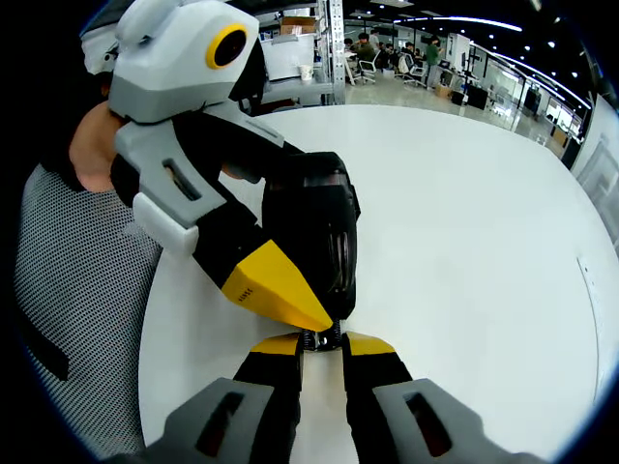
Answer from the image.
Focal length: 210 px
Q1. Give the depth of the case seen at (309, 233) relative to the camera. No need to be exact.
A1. approximately 9 centimeters

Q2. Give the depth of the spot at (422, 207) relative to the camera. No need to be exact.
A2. approximately 19 centimeters

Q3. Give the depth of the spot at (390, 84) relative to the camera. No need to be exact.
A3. approximately 317 centimeters

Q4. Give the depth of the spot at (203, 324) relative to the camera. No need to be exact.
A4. approximately 13 centimeters

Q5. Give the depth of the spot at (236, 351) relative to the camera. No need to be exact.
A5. approximately 12 centimeters

